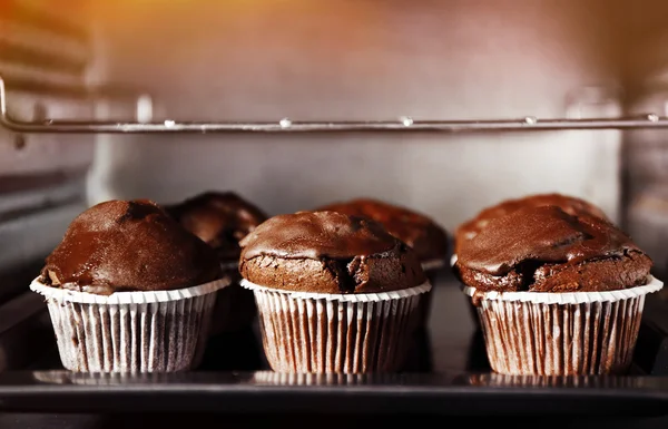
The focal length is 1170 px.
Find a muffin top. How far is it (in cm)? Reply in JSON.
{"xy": [552, 253], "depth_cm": 41.1}
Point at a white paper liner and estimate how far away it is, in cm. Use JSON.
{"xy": [126, 295], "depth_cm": 41.6}
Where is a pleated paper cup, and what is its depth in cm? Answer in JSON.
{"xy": [130, 327], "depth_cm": 42.5}
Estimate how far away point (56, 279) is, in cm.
42.4
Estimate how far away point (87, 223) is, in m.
0.43
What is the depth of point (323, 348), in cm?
43.4
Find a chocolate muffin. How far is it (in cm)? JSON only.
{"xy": [557, 291], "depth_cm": 41.2}
